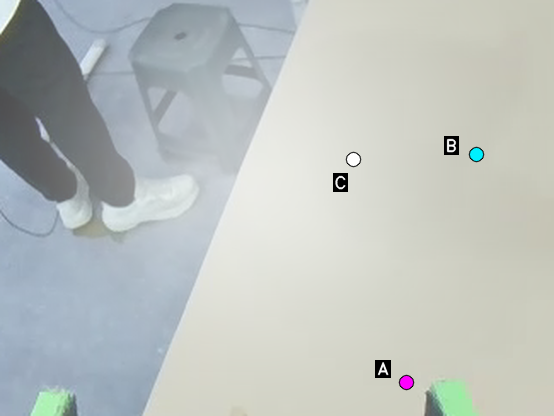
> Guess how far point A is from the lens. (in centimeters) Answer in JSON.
{"value_cm": 60.0}
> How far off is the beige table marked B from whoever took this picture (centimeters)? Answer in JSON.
{"value_cm": 73.1}
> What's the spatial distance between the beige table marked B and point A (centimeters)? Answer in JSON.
{"value_cm": 29.7}
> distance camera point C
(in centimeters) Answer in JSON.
{"value_cm": 76.2}
